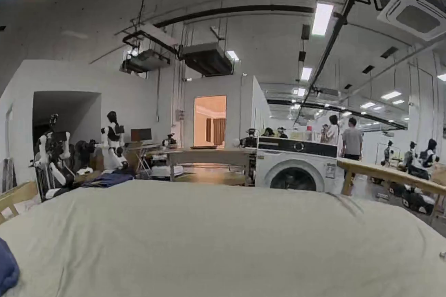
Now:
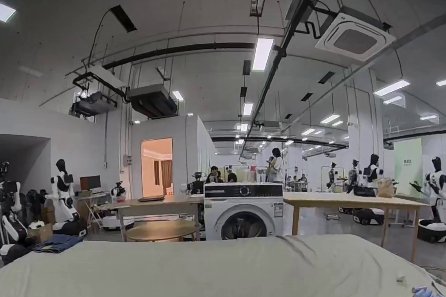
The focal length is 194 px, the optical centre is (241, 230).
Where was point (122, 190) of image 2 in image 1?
[173, 142]
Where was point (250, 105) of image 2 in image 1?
[308, 70]
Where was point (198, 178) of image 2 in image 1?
[251, 134]
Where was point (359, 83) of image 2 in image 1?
[422, 63]
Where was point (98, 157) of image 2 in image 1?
[149, 111]
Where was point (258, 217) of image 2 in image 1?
[309, 175]
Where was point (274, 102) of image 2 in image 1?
[333, 70]
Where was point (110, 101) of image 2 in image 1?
[162, 58]
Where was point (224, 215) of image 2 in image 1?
[275, 168]
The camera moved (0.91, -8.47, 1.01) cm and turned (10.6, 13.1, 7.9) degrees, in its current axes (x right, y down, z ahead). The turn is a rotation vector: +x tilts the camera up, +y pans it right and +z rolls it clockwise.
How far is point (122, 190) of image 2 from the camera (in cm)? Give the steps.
In image 1: (173, 142)
Lens distortion: too large to triangulate
Depth by eye ≈ 332.9 cm
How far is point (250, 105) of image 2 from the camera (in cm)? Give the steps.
In image 1: (308, 70)
Lens distortion: too large to triangulate
Depth by eye ≈ 586.4 cm
